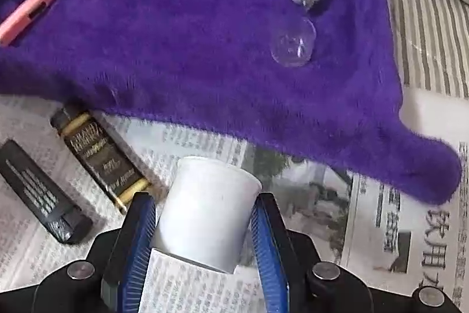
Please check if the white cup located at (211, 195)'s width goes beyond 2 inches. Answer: No
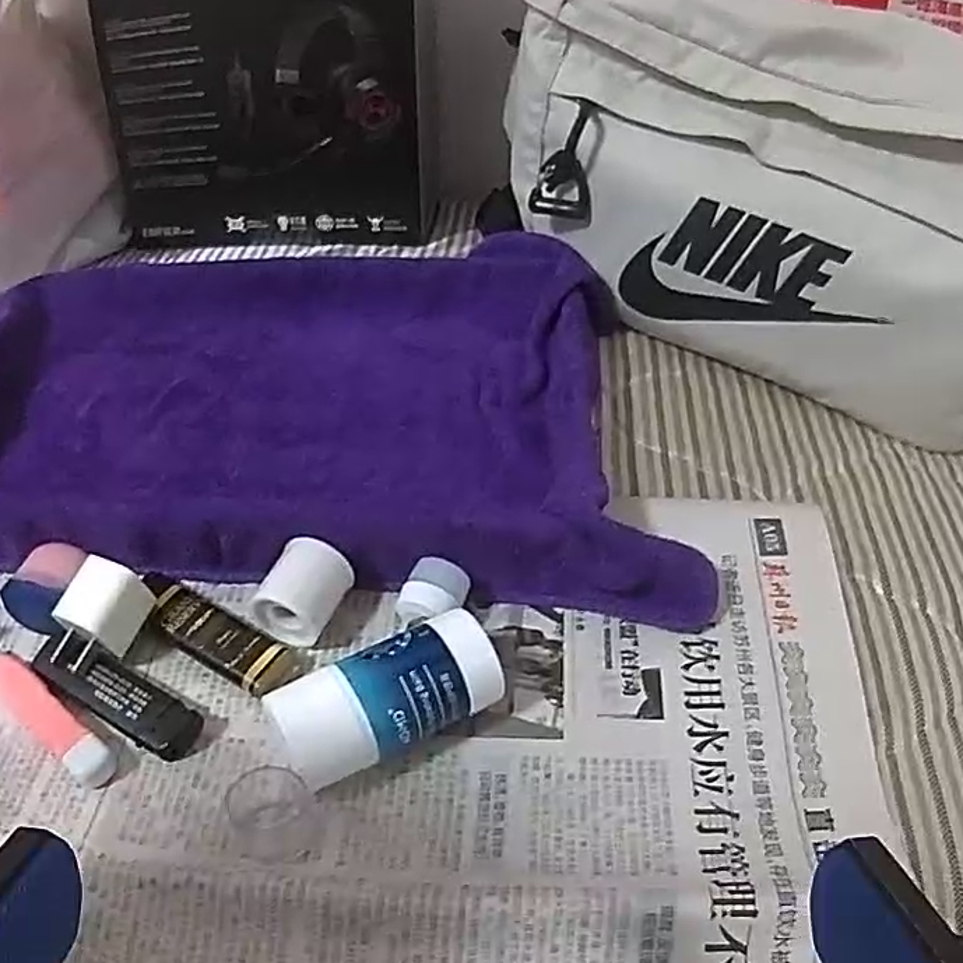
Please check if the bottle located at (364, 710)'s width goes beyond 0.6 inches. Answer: Yes
